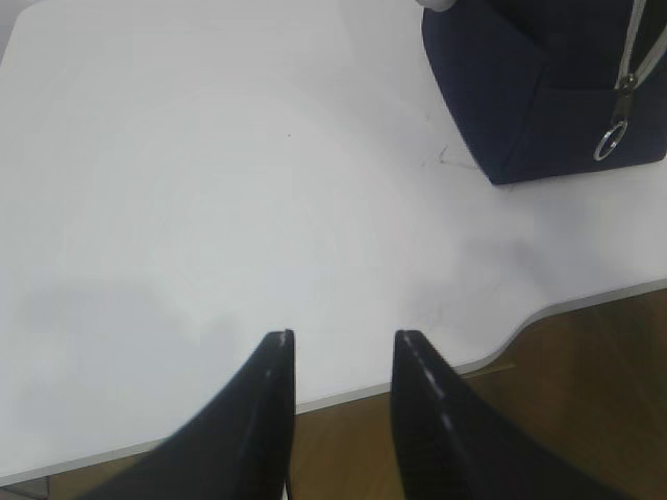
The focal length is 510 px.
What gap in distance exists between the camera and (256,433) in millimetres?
76

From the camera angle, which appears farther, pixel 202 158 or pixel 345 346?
pixel 202 158

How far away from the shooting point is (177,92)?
0.539 meters

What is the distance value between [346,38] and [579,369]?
923mm

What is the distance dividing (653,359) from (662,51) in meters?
1.026

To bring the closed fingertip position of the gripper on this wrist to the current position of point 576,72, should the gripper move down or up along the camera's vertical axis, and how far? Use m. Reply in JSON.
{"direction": "up", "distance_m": 0.130}

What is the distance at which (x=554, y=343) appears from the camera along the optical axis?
1.167 metres

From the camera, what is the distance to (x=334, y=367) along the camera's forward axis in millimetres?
344

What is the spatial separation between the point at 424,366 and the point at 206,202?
372 mm

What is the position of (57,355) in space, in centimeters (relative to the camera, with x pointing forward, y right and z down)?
(37.5, -20.0, 8.9)

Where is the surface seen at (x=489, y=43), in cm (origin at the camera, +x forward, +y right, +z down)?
(35.8, 10.8, -13.2)

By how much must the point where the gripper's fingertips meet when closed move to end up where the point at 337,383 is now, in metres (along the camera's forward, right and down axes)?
(0.218, 0.000, 0.068)

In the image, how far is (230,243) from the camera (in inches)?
16.33

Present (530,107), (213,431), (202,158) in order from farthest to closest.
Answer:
1. (202,158)
2. (530,107)
3. (213,431)

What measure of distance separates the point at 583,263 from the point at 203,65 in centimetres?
42.5

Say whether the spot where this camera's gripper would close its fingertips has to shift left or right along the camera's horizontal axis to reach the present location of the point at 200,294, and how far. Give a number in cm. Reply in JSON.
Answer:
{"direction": "left", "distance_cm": 10.3}

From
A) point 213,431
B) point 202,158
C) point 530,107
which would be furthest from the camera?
point 202,158

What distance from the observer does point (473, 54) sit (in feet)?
1.272

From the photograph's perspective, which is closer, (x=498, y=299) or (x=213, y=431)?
(x=213, y=431)

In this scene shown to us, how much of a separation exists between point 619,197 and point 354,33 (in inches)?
12.56

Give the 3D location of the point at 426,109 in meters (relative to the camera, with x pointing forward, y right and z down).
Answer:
(0.476, 0.087, -0.114)

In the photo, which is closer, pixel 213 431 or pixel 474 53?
pixel 213 431

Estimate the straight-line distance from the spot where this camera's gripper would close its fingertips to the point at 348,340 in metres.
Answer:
0.237

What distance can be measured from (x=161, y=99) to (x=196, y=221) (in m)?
0.176

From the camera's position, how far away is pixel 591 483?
6.4 centimetres

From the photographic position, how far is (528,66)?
32.3 centimetres

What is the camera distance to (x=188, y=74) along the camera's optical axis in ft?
1.821
